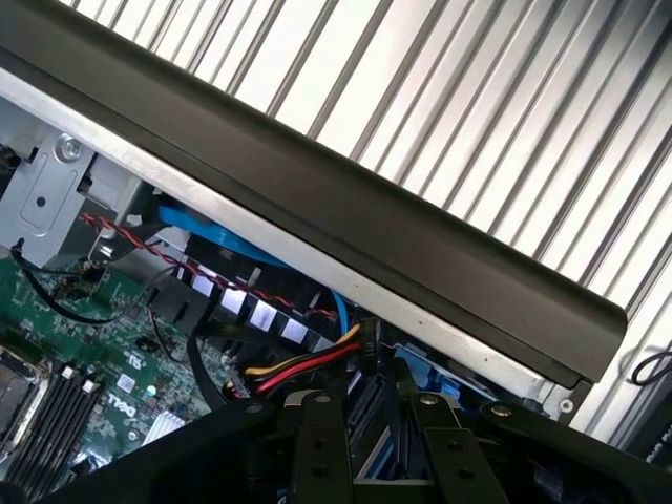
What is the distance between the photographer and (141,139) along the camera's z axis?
173 mm

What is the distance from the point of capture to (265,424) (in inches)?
3.81

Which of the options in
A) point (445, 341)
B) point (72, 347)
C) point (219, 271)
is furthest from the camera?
point (72, 347)

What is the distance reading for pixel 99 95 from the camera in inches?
6.82

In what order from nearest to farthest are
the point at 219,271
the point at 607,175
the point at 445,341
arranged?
the point at 445,341
the point at 219,271
the point at 607,175

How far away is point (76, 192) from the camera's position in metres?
0.25

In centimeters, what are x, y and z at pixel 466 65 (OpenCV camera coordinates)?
(10.4, -15.1, 32.4)

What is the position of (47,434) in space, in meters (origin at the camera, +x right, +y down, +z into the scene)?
(-0.240, 0.148, 0.341)

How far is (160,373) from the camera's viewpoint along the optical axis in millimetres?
334

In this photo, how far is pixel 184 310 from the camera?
0.830 feet

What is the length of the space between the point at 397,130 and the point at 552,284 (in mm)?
211

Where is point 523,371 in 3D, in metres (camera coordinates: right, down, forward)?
(0.071, 0.044, 0.156)

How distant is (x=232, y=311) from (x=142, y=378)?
147 mm

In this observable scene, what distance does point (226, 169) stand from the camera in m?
0.17

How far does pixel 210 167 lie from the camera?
0.17 m

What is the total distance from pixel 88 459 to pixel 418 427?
35.2 cm

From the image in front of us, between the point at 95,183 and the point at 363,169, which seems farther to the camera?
the point at 95,183

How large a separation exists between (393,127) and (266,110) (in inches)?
4.21

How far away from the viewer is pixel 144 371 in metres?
0.34

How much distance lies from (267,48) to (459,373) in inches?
11.87

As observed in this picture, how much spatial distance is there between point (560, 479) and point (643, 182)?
0.31m

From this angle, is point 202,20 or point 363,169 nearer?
point 363,169

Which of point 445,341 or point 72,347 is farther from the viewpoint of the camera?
point 72,347
